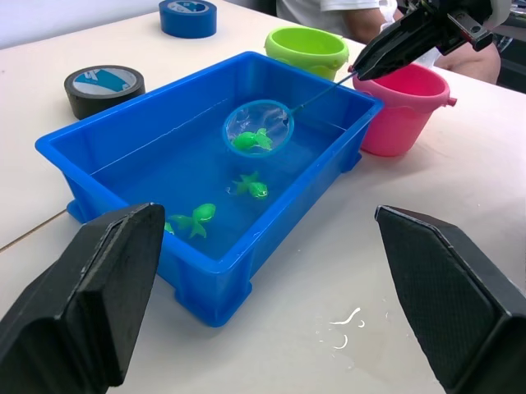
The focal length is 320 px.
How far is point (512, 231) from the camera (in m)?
0.36
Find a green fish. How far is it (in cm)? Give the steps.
Position in the image: (249, 184)
Opposite edges: (237, 190), (263, 184)
Span in pixels = sqrt((263 - 237)^2 + (190 - 184)^2) = 27 px
Actual span: about 2.7 cm
Depth = focal length * actual span / span in pixels = 320 * 2.7 / 27 = 32.0 cm
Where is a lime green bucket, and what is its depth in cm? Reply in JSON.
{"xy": [313, 57], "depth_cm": 40.4}
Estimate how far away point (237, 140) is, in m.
0.32
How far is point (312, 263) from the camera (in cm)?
28.9
